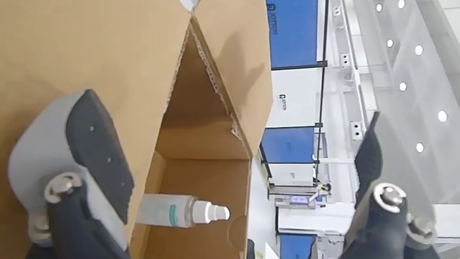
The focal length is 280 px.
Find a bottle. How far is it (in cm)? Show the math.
Pixel: (176, 209)
Opposite edges: (182, 228), (184, 195)
Apparent size = √((184 - 182)² + (228 - 195)²) = 33 px
Real size ≈ 4.0 cm
Distance from the camera = focal length · real size / apparent size = 280 · 4.0 / 33 = 33.9 cm
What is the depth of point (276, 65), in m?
3.279
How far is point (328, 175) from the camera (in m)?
6.481
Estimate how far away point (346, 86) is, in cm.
693.5
